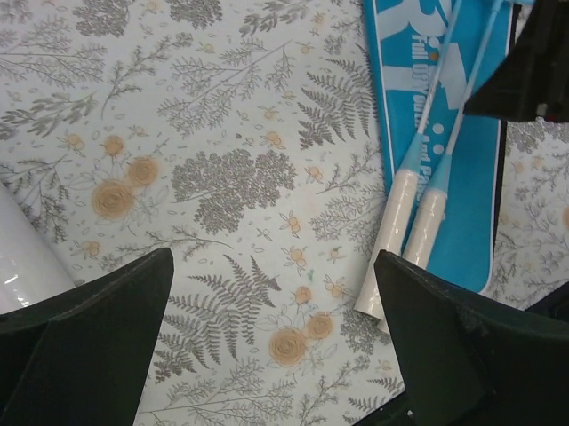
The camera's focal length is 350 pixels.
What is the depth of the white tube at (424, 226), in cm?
37.9
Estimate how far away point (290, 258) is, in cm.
37.9
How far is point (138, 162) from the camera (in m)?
0.357
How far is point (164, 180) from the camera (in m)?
0.360
